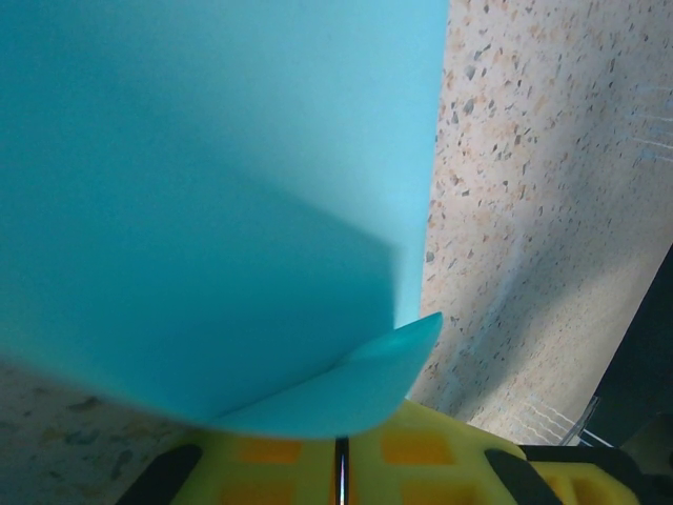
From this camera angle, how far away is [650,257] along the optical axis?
0.40m

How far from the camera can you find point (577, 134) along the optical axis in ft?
0.45

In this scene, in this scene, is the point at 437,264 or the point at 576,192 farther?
the point at 576,192

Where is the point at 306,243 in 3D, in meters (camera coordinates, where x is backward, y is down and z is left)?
(-0.068, -0.001, 0.005)

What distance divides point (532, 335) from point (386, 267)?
14.6 cm

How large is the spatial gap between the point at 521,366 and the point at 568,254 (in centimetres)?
6.3

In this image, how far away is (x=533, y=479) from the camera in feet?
0.18

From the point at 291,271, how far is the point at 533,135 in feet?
0.28

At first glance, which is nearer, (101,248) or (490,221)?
(101,248)

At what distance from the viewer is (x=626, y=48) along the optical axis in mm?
137

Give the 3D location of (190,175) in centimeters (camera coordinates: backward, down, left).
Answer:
(-5.1, -0.9, 1.8)

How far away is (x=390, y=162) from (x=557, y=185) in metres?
0.10

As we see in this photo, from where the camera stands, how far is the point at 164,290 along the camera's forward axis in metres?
0.05

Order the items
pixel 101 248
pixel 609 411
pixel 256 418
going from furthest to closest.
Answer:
pixel 609 411
pixel 256 418
pixel 101 248

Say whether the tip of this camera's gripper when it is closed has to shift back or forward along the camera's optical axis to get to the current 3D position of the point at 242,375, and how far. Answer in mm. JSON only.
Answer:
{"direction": "back", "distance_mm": 23}

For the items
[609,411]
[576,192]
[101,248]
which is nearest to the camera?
[101,248]

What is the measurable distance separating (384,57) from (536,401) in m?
0.29

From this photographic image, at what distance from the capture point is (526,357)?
0.21 m

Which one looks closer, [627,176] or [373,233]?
[373,233]

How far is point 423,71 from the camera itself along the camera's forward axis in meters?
0.07

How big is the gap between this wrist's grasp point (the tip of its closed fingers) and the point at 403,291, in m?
0.03

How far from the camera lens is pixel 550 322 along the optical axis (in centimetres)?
21.6

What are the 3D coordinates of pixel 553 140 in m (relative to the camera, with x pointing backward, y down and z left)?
(-0.125, -0.034, -0.067)

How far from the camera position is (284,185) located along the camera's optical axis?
61 millimetres

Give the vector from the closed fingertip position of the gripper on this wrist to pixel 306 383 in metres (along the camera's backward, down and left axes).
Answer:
(0.009, -0.007, 0.007)

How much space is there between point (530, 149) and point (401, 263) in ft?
0.19

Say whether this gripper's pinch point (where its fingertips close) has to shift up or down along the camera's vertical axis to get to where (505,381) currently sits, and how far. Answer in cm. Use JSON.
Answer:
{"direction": "down", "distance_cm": 2.9}
